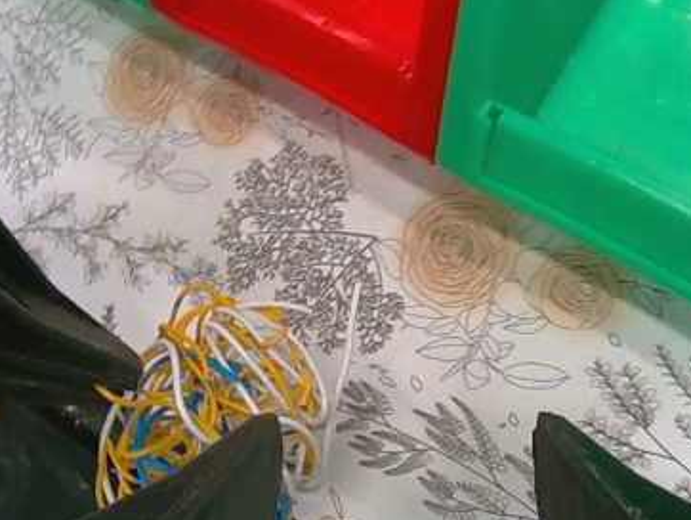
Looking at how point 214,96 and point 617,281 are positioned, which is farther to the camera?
point 214,96

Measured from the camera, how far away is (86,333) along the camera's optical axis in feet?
0.561

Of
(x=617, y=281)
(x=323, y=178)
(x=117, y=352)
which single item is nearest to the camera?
(x=117, y=352)

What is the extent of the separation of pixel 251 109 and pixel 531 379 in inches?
5.67

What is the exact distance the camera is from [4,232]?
17.8 centimetres

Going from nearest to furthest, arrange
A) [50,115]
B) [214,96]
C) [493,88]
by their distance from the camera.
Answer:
1. [493,88]
2. [214,96]
3. [50,115]

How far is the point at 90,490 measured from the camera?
0.293 m

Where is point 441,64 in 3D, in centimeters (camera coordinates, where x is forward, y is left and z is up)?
(20.4, -2.6, 5.2)

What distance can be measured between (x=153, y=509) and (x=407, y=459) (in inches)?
6.28

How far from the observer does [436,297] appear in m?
0.250

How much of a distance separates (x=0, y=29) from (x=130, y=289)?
13.6 centimetres

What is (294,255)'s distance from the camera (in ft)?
0.894

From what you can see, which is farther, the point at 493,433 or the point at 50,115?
the point at 50,115

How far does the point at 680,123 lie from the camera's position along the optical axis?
0.227 metres

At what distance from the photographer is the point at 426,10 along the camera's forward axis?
0.650 ft

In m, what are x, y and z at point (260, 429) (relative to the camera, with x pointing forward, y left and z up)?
(0.133, 0.015, -0.030)

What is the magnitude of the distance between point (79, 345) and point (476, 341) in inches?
4.97

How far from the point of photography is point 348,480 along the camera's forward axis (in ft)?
0.819

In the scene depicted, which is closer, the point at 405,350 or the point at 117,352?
the point at 117,352

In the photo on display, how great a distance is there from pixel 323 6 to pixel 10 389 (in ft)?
0.596

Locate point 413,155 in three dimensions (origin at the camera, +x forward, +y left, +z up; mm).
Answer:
(262, -24, 35)

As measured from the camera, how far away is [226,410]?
0.200m

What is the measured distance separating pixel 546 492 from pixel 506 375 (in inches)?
4.17
